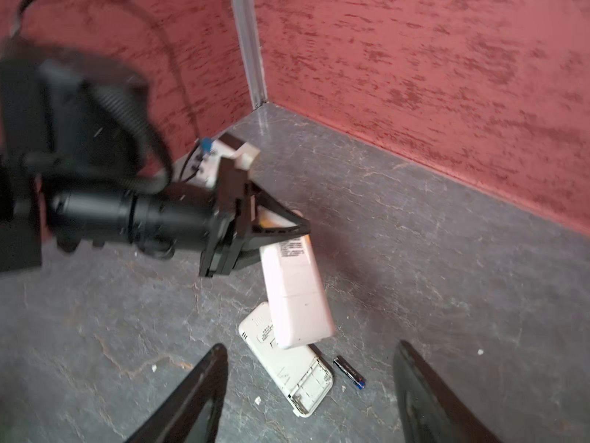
(1) The point at (476, 320) or the point at (63, 42), farther from camera?
Solution: the point at (63, 42)
(2) Point to a tilted white remote, then give the depth in centimeters.
Solution: (296, 291), 22.0 centimetres
